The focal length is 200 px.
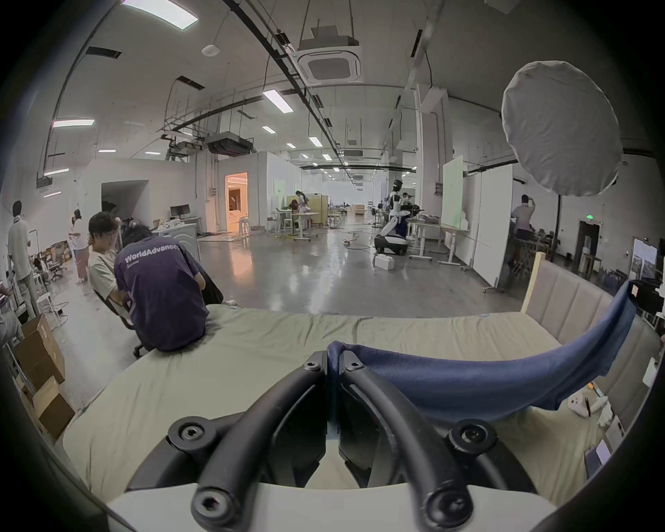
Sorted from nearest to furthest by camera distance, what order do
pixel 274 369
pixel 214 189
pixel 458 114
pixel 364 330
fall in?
pixel 274 369, pixel 364 330, pixel 458 114, pixel 214 189

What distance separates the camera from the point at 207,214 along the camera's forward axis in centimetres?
588.7

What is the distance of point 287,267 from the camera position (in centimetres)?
325.3

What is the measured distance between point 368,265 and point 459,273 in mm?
1617

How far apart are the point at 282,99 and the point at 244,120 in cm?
301.0

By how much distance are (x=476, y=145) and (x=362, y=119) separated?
395.3cm

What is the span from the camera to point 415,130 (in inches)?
200.35

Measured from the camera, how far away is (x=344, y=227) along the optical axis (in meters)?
6.38

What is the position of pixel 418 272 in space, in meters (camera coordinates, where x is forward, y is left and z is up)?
(2.952, -1.356, -0.092)

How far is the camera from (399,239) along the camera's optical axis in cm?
385.7

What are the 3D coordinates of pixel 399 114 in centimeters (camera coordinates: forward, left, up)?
(484.9, -213.1, 488.1)

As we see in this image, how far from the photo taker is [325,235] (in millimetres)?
5680

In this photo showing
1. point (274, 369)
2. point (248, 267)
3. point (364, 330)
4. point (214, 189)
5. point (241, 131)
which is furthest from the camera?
point (214, 189)

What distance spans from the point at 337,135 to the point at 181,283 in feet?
25.55

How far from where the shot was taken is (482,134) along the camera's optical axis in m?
4.17

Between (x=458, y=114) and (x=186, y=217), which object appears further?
(x=186, y=217)

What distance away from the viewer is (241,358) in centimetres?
63.6

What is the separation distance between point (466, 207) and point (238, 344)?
4.11 metres

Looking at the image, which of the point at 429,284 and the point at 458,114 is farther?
the point at 458,114

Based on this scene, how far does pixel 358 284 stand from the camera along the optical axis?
259.2 centimetres

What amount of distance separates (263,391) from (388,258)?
2810mm

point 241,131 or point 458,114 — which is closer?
point 458,114

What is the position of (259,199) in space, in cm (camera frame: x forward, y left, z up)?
(618.9, 248.3, 229.4)
